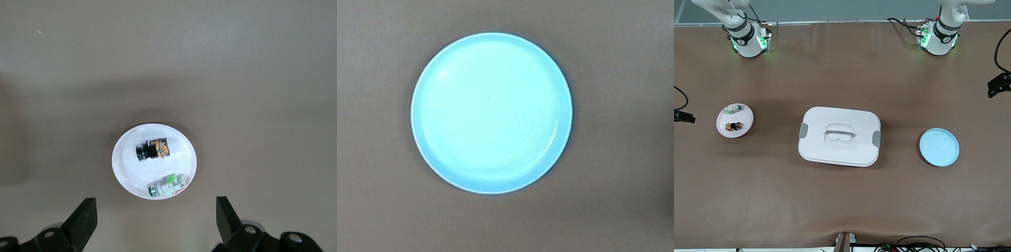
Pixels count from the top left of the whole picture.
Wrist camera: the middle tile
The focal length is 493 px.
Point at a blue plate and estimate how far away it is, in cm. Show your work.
Pixel: (491, 113)
Edge pixels: (411, 113), (573, 113)
Span in the image = 573 − 411 = 162 px
Physical span ≈ 18.8 cm
Depth = focal length × physical span / span in the image = 493 × 18.8 / 162 = 57.2 cm
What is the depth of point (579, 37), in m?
0.56
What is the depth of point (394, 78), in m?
0.58
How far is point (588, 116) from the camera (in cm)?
58.0
